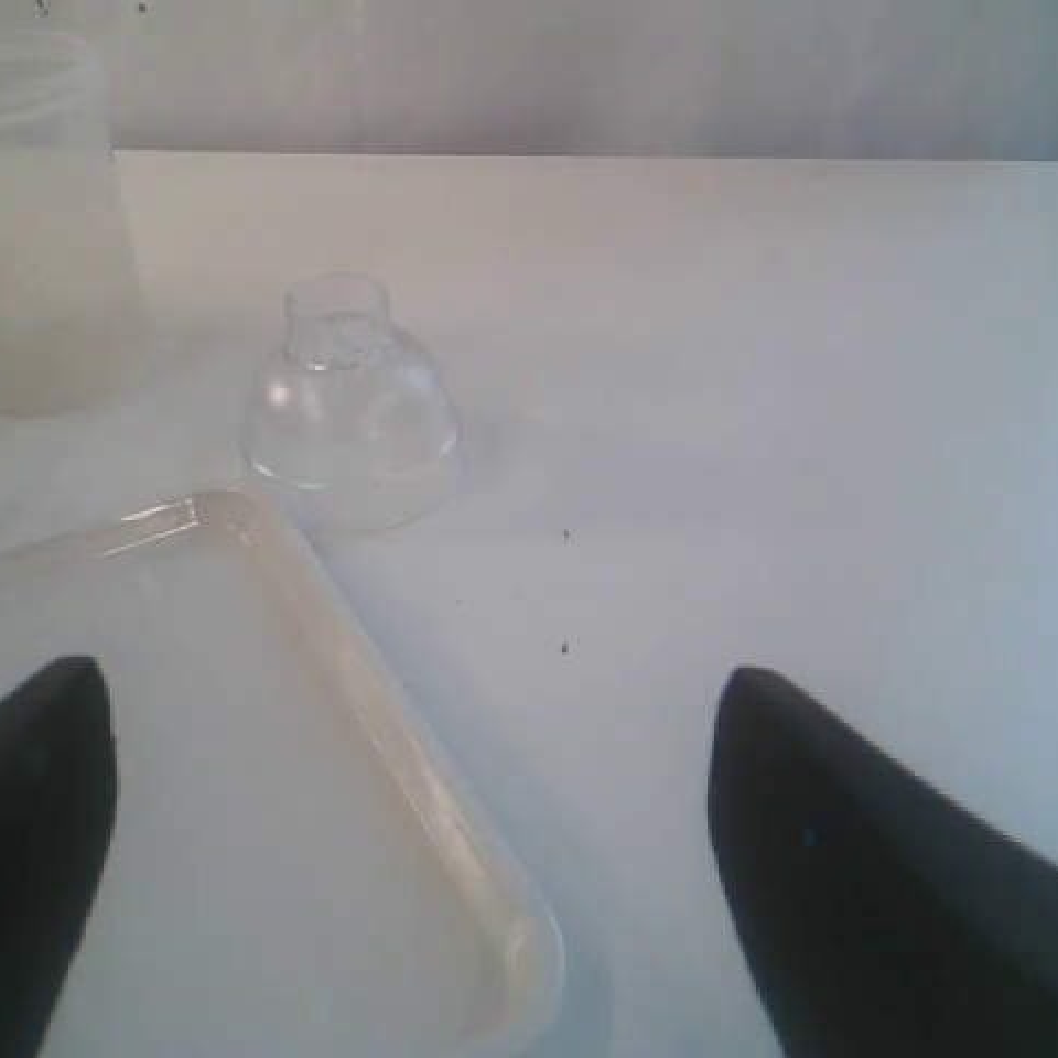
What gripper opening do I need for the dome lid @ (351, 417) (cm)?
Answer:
8.1
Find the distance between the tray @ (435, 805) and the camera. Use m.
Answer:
0.296
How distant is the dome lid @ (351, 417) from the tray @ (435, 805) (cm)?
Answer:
14.9
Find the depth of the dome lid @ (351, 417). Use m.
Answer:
0.392
